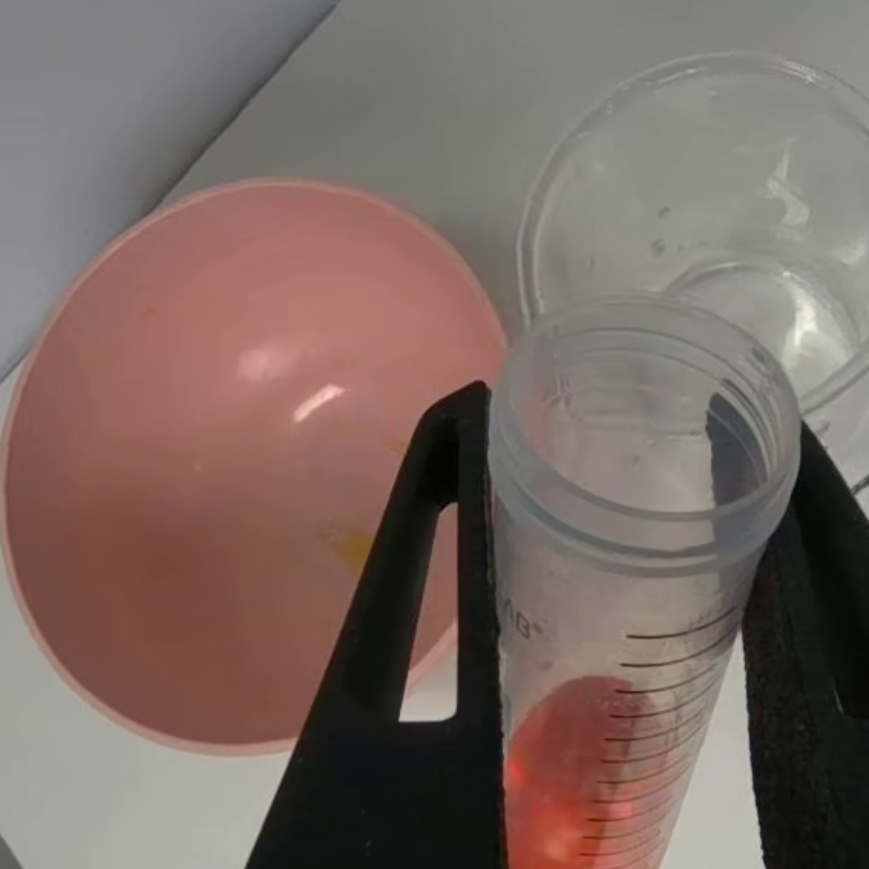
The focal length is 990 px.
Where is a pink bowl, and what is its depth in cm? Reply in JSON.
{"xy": [270, 325], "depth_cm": 30.3}
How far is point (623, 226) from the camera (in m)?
0.25
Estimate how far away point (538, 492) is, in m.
0.10
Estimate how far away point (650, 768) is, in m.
0.13
